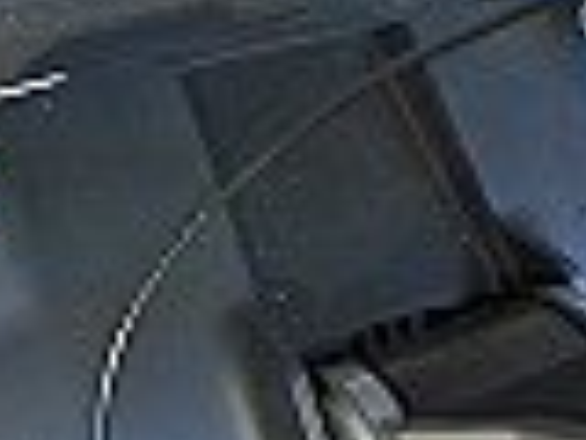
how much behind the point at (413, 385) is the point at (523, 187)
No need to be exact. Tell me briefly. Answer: Depth difference is 0.16m.
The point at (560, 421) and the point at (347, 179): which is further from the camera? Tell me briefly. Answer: The point at (347, 179), it's more distant.
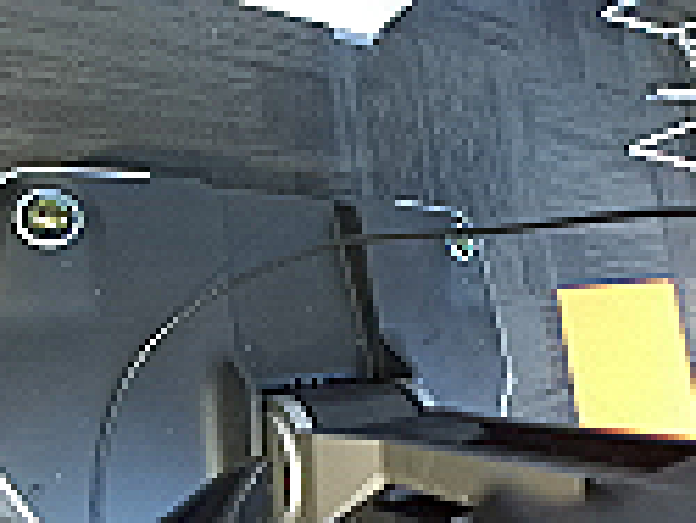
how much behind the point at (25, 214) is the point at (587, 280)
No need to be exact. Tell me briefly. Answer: Depth difference is 0.98m.
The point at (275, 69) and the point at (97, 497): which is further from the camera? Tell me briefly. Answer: The point at (275, 69), it's more distant.
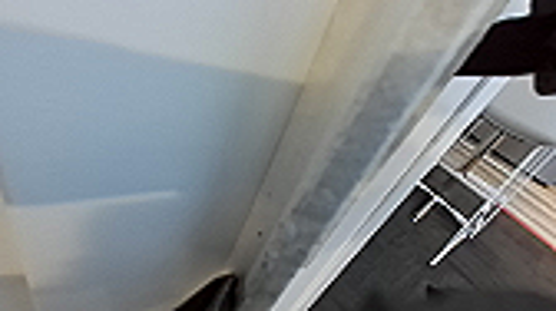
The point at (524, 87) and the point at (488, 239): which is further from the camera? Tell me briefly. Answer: The point at (488, 239), it's more distant.
